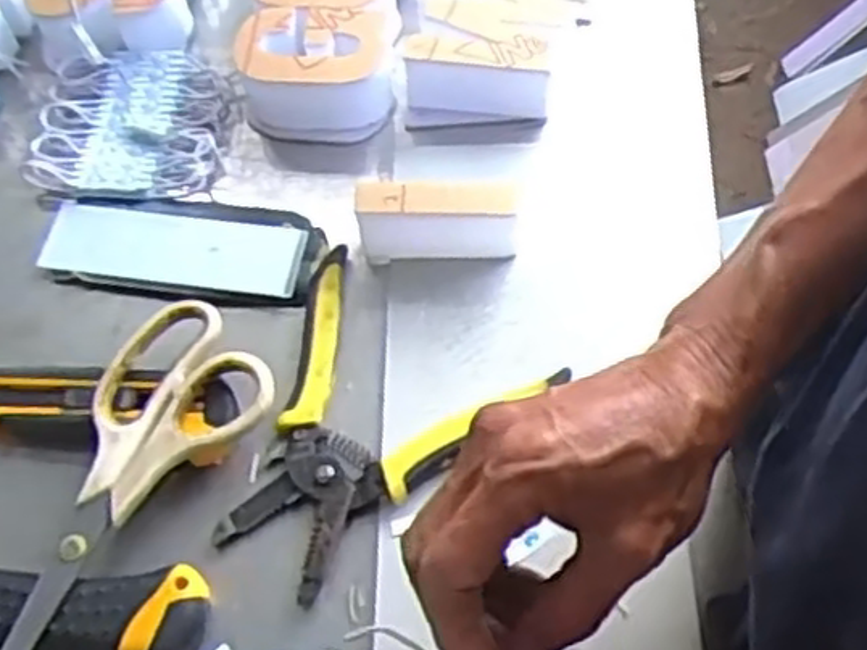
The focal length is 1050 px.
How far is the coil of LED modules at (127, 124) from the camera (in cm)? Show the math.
Edge pixels: (39, 121), (228, 121)
Real span ≈ 10.8 cm
Span in pixels = 228 − 39 = 189 px
Depth = focal length × real span ÷ span in pixels = 1050 × 10.8 ÷ 189 = 60.0 cm
